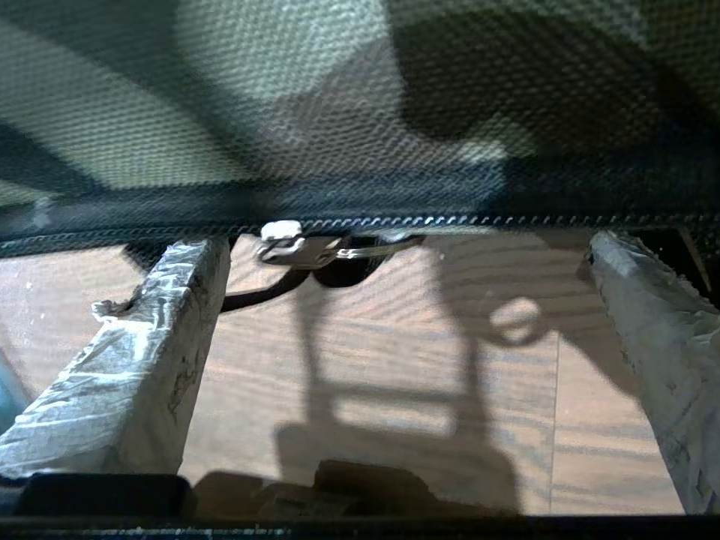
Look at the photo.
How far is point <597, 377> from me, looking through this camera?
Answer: Around 249 mm.
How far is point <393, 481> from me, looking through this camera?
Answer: Around 324 mm.
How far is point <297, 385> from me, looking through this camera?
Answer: Around 326 mm.
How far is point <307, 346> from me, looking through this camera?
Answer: Around 309 mm.
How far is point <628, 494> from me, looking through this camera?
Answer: Around 271 mm.
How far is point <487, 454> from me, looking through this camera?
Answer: Around 294 mm.
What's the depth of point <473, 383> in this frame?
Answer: Around 276 mm.
